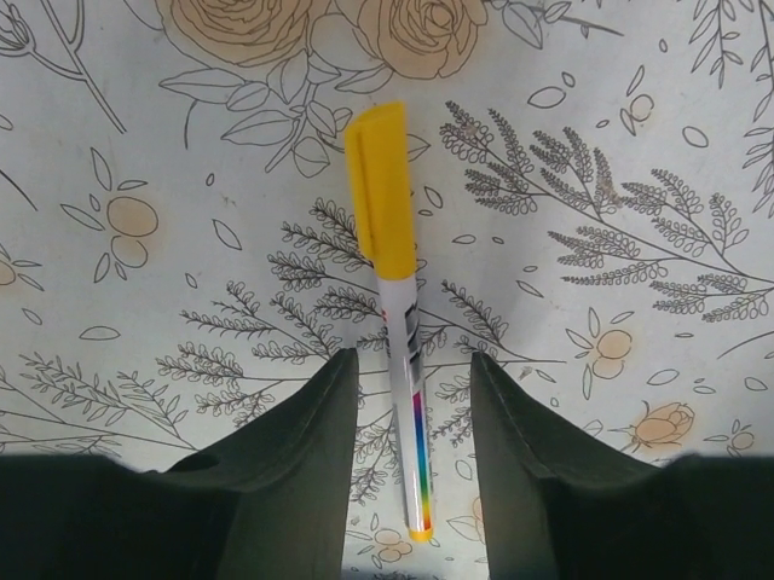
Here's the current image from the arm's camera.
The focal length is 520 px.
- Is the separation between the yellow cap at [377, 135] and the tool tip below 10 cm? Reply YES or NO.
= YES.
